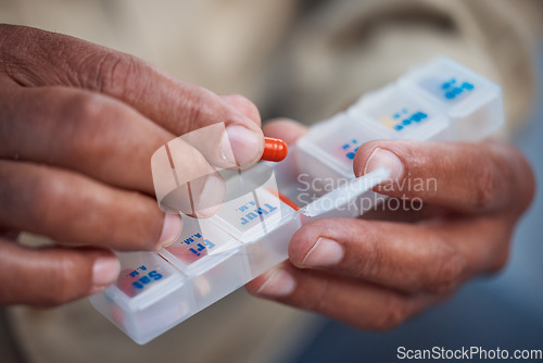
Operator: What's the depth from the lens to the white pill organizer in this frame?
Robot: It's 27.7 cm away.
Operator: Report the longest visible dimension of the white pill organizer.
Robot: It measures roughly 14.0 cm.
